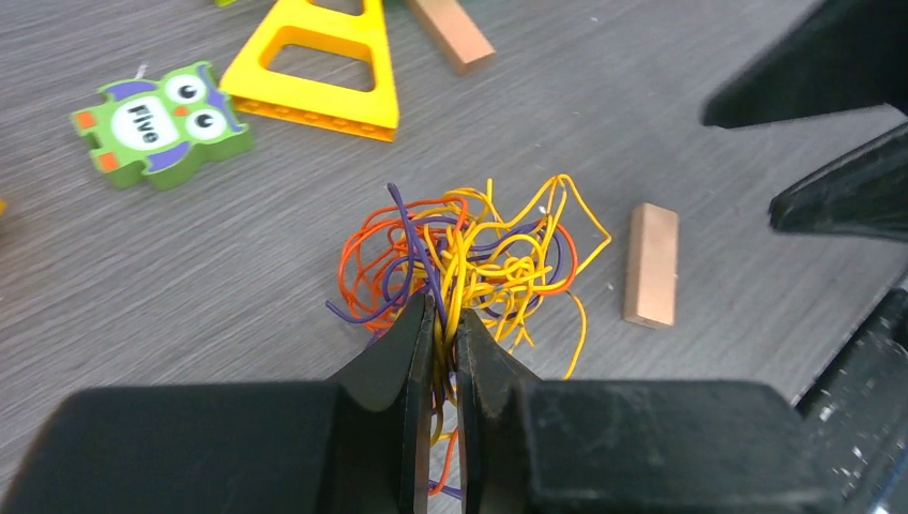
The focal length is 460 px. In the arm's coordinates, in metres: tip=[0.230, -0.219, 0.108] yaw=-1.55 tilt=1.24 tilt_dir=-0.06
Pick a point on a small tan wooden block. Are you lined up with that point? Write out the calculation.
Small tan wooden block: at (648, 288)
Spot straight below the gripper: (404, 359)
Error right in the image ≈ 0.141 m
Error up in the image ≈ 0.043 m
Image right, in the arm's axes = (cos(yaw), sin(yaw)) = (cos(-1.55), sin(-1.55)) = (0.021, -1.000)
Image up, in the arm's axes = (-sin(yaw), cos(yaw)) = (1.000, 0.021)
Move = error right * image right + error up * image up = 0.141 * (0.021, -1.000) + 0.043 * (1.000, 0.021) = (0.046, -0.140) m
Target = tip + move = (0.230, -0.219) + (0.046, -0.140) = (0.276, -0.359) m
Distance to move = sqrt(0.046^2 + (-0.140)^2) = 0.147 m
Lined up (within 0.02 m)? 0.147 >= 0.02, so no
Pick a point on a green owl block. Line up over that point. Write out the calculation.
Green owl block: at (165, 125)
Spot straight below the gripper: (404, 359)
Error right in the image ≈ -0.126 m
Error up in the image ≈ 0.107 m
Image right, in the arm's axes = (cos(yaw), sin(yaw)) = (cos(-1.55), sin(-1.55)) = (0.021, -1.000)
Image up, in the arm's axes = (-sin(yaw), cos(yaw)) = (1.000, 0.021)
Move = error right * image right + error up * image up = -0.126 * (0.021, -1.000) + 0.107 * (1.000, 0.021) = (0.104, 0.128) m
Target = tip + move = (0.230, -0.219) + (0.104, 0.128) = (0.334, -0.091) m
Distance to move = sqrt(0.104^2 + 0.128^2) = 0.165 m
Lined up before the move (within 0.02 m)? 0.165 >= 0.02, so no
